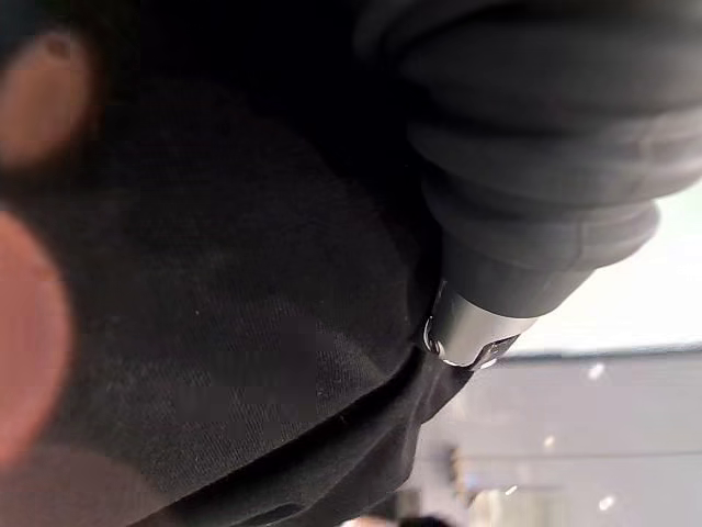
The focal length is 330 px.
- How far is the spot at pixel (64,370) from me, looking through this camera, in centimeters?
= 6.9
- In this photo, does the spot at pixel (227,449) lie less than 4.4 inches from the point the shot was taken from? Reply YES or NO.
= YES
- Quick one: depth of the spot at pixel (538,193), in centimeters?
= 6.1
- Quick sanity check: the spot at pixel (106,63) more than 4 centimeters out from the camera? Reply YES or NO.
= YES
